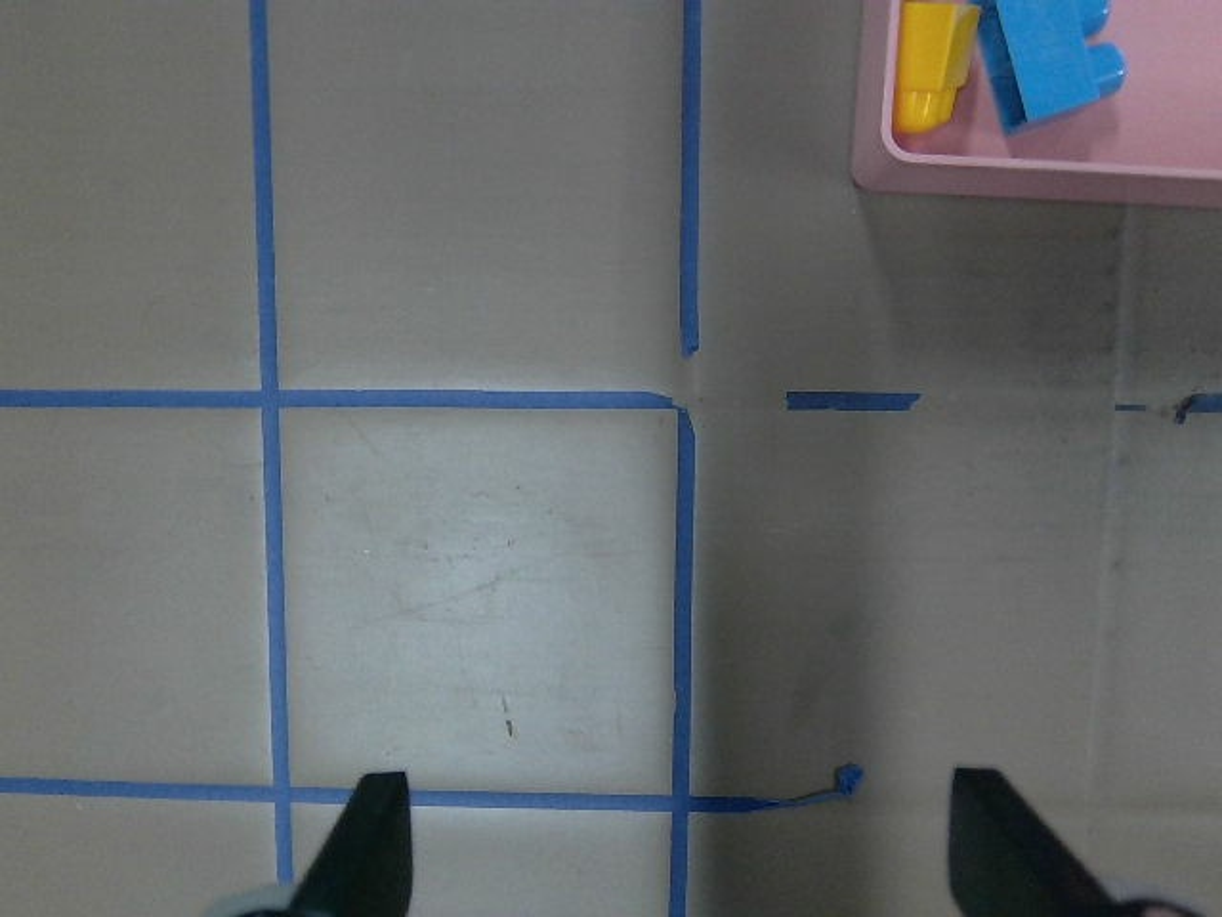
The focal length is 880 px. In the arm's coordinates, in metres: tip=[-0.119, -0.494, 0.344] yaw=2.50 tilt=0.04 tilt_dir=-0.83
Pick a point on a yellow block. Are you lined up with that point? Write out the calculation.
Yellow block: pixel (940, 62)
Going straight down, the gripper lands at: (664, 501)
Offset right in the image: about 0.130 m
Offset up in the image: about 0.220 m
Image right, in the arm's axes = (cos(yaw), sin(yaw)) = (cos(2.50), sin(2.50)) = (-0.801, 0.598)
Image up, in the arm's axes = (-sin(yaw), cos(yaw)) = (-0.598, -0.801)
Move = offset right * image right + offset up * image up = 0.130 * (-0.801, 0.598) + 0.220 * (-0.598, -0.801) = (-0.236, -0.098) m
New position = tip + move = (-0.119, -0.494) + (-0.236, -0.098) = (-0.355, -0.592) m
Distance to move = sqrt((-0.236)^2 + (-0.098)^2) = 0.256 m
Lined up (within 0.02 m)? 0.256 >= 0.02, so no
